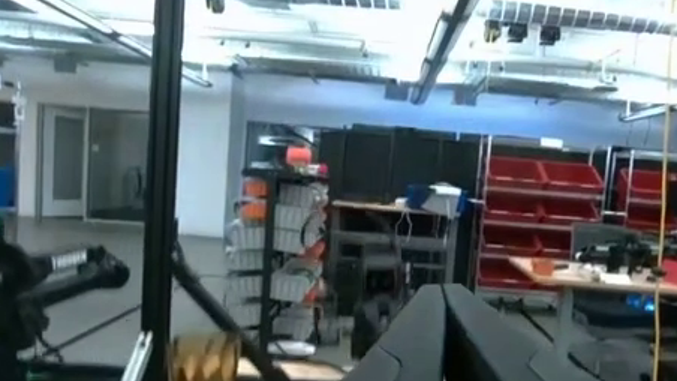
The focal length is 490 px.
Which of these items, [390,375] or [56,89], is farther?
[56,89]

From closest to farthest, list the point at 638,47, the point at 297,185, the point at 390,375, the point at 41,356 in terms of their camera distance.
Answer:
the point at 390,375
the point at 41,356
the point at 297,185
the point at 638,47

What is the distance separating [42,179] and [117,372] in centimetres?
470.9

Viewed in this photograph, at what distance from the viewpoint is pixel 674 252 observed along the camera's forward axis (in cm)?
260.1

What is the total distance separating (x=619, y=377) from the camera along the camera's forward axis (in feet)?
9.130

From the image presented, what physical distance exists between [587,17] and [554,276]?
7.292ft

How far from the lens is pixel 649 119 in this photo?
4.281 metres

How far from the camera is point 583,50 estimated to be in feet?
13.362

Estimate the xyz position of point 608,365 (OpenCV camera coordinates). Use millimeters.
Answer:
(1781, 1150, 2946)

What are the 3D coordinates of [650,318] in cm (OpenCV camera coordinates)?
(202.4, 82.8, 288.3)

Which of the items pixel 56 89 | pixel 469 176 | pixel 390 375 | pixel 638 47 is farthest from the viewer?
pixel 56 89

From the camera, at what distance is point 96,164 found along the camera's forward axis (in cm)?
484.6

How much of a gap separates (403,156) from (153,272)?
304.2 centimetres

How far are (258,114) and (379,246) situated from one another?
4.172 meters

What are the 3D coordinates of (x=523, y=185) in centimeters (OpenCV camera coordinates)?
(138.5, -4.0, 349.9)

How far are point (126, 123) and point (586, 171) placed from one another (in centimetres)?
410.9

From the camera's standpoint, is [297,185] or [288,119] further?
[288,119]

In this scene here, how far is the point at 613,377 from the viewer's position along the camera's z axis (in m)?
2.780

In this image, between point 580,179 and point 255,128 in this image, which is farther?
point 255,128

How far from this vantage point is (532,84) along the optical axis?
171.40 inches

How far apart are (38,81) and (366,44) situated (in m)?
3.073

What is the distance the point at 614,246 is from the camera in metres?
2.508

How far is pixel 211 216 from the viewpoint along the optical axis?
4.654 m
